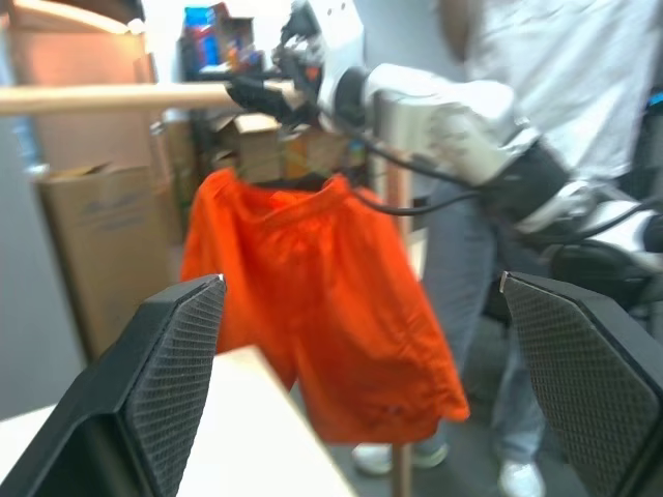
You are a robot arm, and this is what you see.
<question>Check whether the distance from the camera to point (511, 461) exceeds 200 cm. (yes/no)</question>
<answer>no</answer>
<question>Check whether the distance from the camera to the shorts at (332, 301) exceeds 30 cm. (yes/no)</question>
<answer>yes</answer>
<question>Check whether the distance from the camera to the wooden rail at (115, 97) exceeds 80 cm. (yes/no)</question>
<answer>no</answer>
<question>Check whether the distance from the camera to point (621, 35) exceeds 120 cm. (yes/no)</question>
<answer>no</answer>
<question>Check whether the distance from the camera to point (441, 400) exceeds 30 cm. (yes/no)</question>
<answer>yes</answer>
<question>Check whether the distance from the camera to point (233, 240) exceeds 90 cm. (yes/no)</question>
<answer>no</answer>
